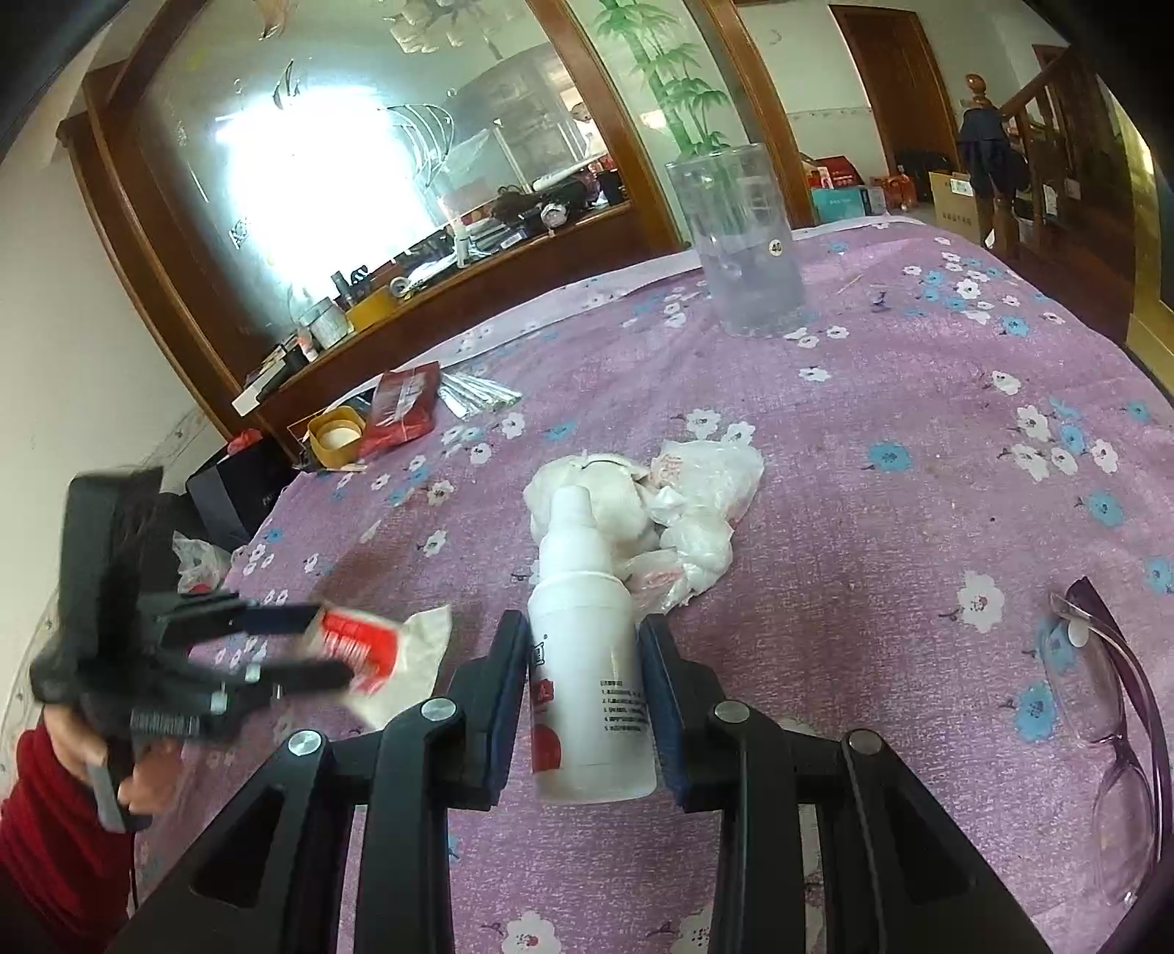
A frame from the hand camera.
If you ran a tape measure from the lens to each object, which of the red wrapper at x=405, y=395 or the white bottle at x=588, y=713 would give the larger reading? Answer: the red wrapper
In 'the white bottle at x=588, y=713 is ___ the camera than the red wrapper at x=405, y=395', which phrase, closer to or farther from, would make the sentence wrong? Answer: farther from
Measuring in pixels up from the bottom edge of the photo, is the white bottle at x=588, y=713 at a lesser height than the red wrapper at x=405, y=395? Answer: yes
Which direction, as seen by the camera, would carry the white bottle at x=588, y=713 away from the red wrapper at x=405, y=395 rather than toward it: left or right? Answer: right
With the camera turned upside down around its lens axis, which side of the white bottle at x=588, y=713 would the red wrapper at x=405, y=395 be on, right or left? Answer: right
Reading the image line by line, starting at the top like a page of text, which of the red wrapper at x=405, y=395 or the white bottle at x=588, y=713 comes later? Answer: the white bottle
